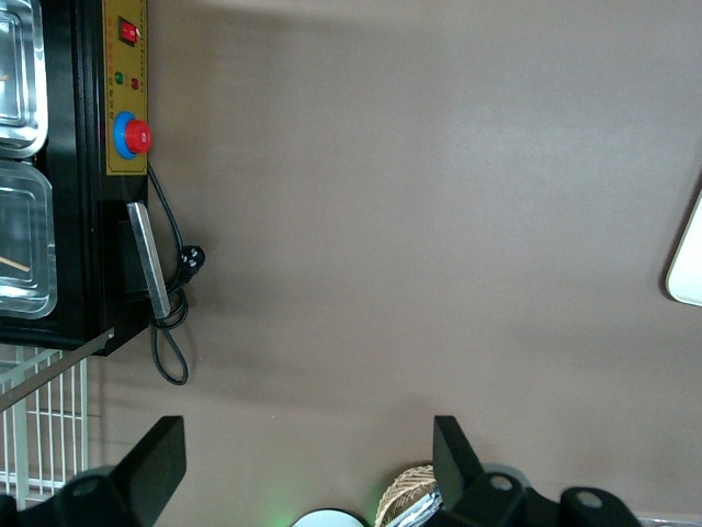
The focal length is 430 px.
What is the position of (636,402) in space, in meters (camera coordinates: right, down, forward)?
(0.432, 0.203, 0.645)

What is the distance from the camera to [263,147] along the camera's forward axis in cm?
57.8

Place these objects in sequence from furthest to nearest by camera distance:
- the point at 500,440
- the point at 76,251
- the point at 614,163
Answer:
the point at 500,440 > the point at 614,163 > the point at 76,251

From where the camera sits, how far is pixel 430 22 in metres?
0.53

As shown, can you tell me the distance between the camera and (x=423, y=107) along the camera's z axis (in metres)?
0.56

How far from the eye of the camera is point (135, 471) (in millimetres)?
104

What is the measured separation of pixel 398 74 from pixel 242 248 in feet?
1.04

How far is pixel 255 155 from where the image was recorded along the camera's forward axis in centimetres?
58.0

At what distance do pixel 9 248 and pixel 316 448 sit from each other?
0.50 metres

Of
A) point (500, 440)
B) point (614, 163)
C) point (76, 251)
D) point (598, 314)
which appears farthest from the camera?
point (500, 440)

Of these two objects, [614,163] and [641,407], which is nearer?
[614,163]

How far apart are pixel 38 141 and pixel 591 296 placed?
2.345 feet

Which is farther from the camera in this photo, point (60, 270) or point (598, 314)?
point (598, 314)

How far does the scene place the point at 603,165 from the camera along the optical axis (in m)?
0.57

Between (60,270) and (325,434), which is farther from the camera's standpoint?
(325,434)

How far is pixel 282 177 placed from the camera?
23.05 inches

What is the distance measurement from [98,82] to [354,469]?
63.8cm

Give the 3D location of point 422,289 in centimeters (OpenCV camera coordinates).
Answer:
(9.9, 2.9, 61.5)

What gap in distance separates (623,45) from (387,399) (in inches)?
22.63

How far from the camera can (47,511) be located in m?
0.09

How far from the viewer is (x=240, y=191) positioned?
23.31 inches

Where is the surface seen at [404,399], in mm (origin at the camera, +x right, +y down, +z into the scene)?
(78, 201, 659)

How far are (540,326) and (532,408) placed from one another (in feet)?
0.45
